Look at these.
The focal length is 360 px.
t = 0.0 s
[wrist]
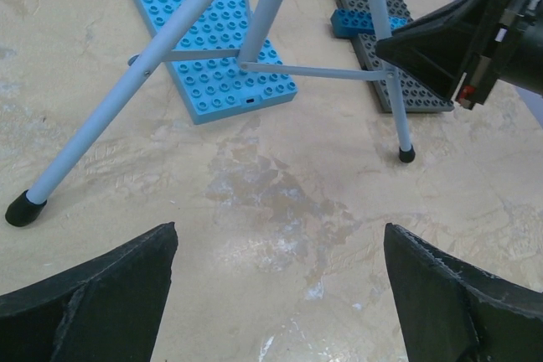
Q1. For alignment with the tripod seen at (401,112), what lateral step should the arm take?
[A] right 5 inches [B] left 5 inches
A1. [A]

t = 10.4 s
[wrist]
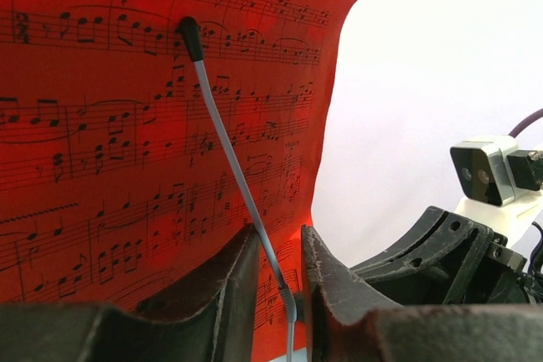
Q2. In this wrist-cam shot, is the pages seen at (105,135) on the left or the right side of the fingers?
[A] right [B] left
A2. [B]

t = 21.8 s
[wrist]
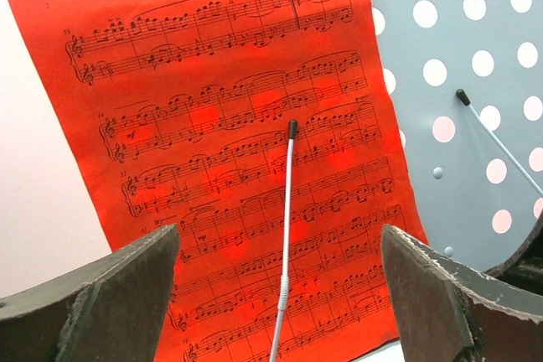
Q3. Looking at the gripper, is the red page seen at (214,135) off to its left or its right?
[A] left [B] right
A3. [A]

